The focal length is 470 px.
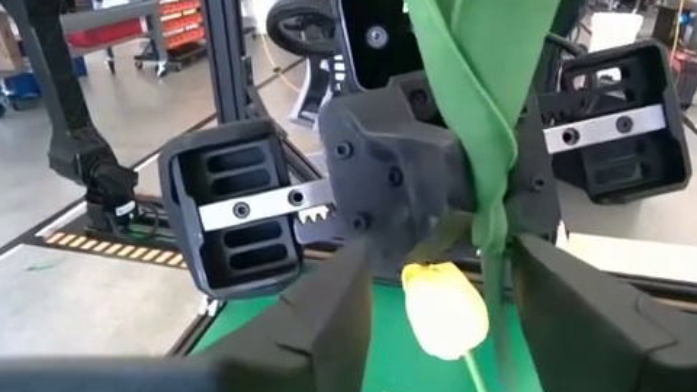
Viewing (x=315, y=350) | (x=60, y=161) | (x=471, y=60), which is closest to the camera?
(x=315, y=350)

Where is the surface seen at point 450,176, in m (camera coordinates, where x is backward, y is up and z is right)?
(-0.116, 0.005, 0.026)

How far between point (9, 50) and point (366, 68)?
400.2 cm

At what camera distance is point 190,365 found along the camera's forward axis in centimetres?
3.7

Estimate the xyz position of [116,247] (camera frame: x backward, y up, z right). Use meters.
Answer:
(-0.787, -0.081, -0.367)

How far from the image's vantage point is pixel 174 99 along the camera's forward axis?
13.660ft

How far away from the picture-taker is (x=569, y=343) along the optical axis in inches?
3.00

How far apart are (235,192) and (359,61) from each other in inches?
2.78

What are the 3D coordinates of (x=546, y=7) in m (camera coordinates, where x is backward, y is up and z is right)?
(-0.098, 0.041, 0.044)

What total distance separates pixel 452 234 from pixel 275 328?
0.076 meters

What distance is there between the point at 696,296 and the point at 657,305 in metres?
0.671

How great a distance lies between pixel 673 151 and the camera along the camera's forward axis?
0.547 ft

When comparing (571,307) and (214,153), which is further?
(214,153)

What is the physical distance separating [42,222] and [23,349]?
935mm

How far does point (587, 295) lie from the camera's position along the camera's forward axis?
7.1 centimetres

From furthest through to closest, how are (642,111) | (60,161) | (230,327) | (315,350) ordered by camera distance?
(60,161), (230,327), (642,111), (315,350)

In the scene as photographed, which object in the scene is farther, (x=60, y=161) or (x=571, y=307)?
(x=60, y=161)

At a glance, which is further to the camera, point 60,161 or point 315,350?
point 60,161

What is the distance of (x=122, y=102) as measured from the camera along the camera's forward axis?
13.611ft

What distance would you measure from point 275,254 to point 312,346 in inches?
4.66

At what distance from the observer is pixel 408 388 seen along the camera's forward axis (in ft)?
1.656

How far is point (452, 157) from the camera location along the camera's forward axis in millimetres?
114

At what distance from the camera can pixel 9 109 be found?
3.965m
